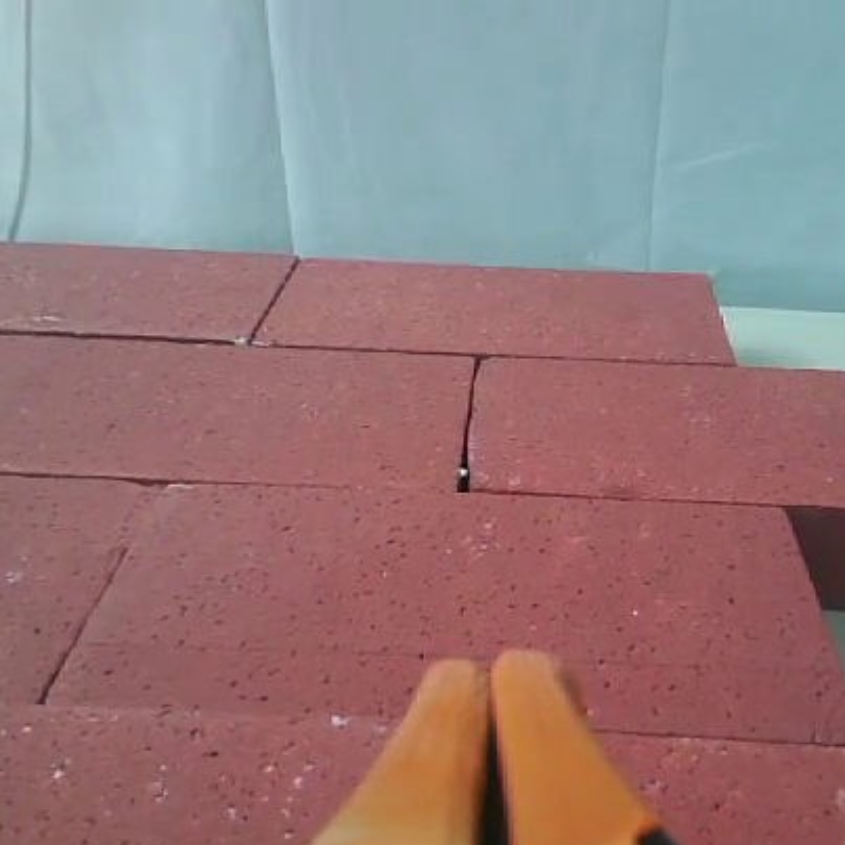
fingertip-to-askew brick at (57, 407) lateral offset - 18.5 centimetres left
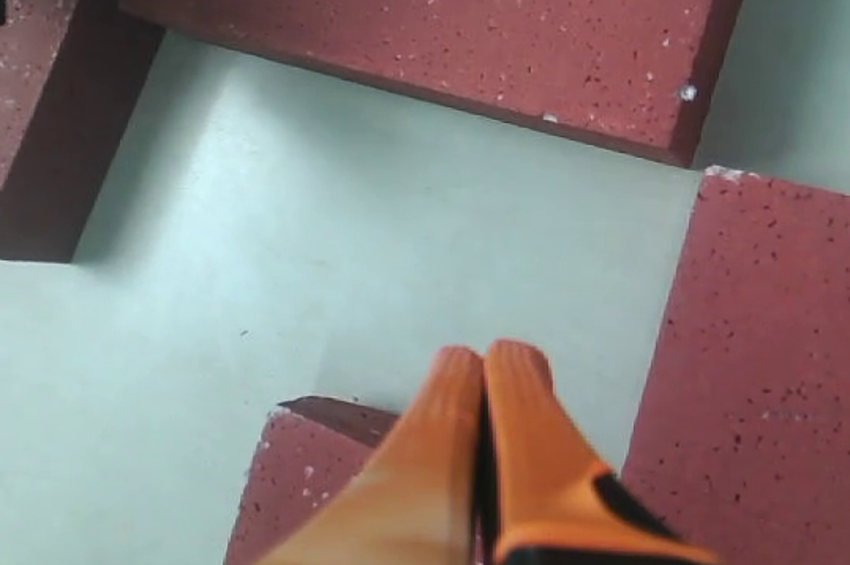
fingertip-to-askew brick at (817, 434) lateral offset - 8.9 centimetres right
